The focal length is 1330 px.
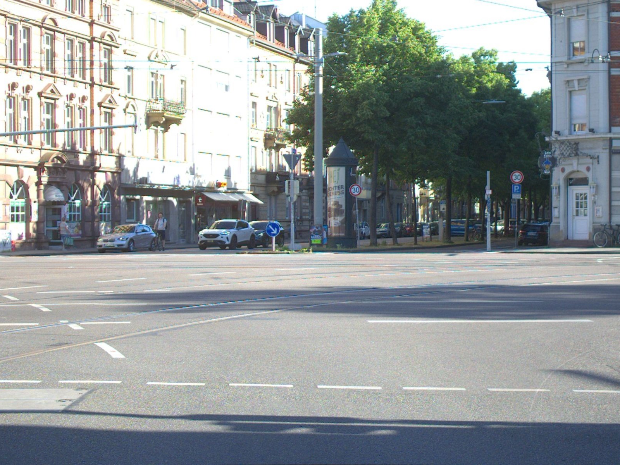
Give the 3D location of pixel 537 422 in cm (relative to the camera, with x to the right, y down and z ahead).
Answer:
(160, 134, 937)

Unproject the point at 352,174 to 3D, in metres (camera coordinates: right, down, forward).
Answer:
(2.10, -2.84, 64.99)

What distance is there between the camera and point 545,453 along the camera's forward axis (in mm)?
8329

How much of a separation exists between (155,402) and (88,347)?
4.05 metres

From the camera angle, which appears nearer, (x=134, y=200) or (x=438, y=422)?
(x=438, y=422)

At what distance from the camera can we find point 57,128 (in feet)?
190

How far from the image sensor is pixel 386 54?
223 ft

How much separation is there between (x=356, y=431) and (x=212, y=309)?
10.1m

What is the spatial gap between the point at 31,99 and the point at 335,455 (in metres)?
60.1

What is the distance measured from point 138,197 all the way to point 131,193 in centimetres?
81

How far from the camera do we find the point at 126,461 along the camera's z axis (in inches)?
309

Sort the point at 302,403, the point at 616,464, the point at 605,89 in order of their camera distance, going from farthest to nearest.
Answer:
the point at 605,89 > the point at 302,403 > the point at 616,464

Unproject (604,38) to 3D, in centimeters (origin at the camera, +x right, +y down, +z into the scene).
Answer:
(1287, -843, 5788)

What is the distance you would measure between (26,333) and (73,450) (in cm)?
730

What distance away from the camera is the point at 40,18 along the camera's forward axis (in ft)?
218

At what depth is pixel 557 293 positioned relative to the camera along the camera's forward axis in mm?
22444

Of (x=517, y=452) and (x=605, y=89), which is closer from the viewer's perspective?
(x=517, y=452)

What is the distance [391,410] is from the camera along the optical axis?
984 centimetres

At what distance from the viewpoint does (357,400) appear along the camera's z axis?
10.3m

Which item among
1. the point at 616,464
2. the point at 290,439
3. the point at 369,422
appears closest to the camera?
the point at 616,464

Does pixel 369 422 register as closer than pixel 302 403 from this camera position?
Yes

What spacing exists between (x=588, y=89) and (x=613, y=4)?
154 inches

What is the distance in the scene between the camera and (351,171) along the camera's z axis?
6503 centimetres
